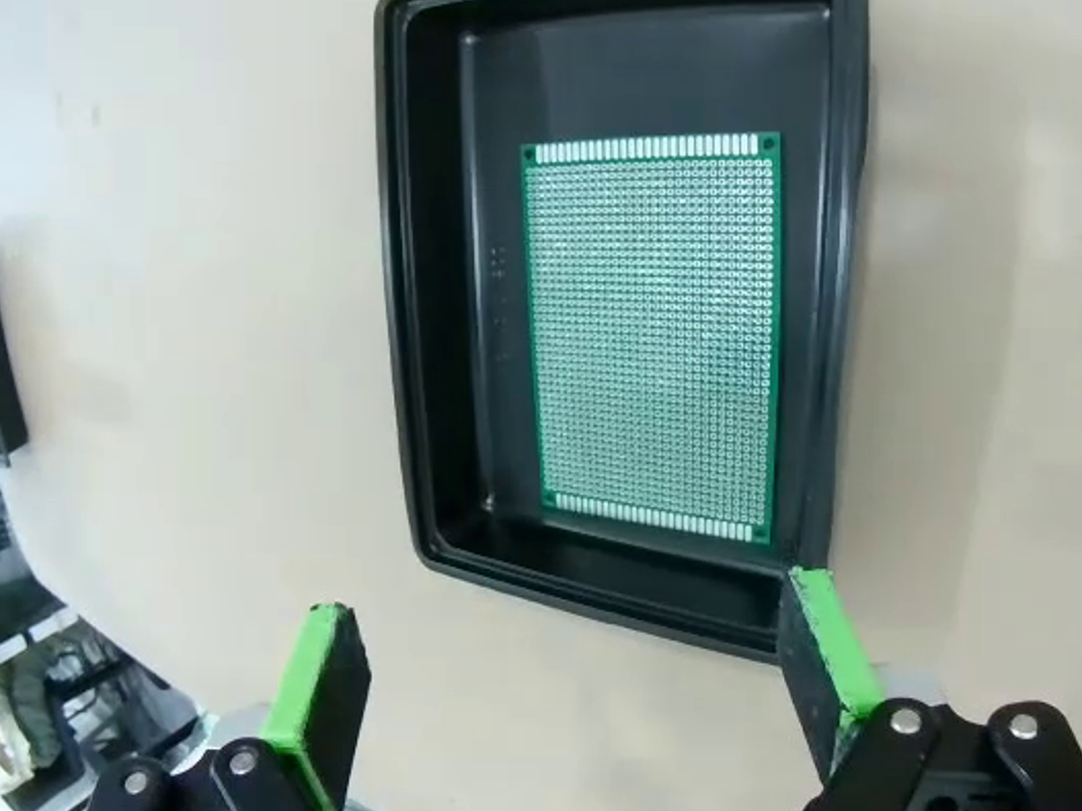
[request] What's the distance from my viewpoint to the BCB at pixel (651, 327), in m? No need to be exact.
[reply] Roughly 0.22 m.
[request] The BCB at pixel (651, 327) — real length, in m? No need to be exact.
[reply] It measures roughly 0.12 m.
